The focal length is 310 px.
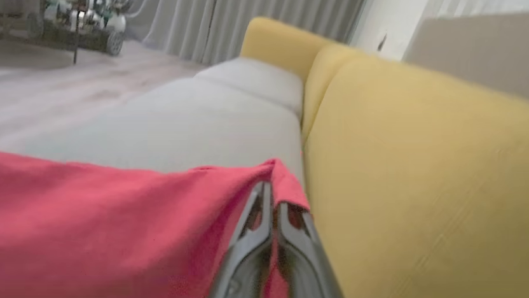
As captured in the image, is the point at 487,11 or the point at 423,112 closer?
the point at 423,112

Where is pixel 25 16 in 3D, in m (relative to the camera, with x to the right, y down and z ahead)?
(-2.088, -1.166, 2.772)

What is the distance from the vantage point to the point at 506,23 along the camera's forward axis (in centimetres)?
84.1

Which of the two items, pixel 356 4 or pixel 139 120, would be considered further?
pixel 356 4

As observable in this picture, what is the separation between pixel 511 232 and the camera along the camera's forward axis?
283mm

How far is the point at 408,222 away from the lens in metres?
0.370

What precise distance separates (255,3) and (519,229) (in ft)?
11.275

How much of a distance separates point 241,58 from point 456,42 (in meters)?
1.595

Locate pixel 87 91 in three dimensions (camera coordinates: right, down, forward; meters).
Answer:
(-0.991, -0.318, 1.783)

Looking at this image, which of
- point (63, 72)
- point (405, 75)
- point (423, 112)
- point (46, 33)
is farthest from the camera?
point (46, 33)

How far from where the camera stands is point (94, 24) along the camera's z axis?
101.50 inches

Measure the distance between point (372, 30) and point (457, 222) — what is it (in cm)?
236.6

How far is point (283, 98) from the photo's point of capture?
1.502 m

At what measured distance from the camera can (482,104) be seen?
0.381 m

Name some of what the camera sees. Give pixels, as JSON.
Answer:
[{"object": "red-and-white fabric garment", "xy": [22, 240]}]

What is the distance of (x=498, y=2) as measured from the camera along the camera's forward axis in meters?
1.348

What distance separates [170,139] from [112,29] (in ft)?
8.181

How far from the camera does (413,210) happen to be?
370mm
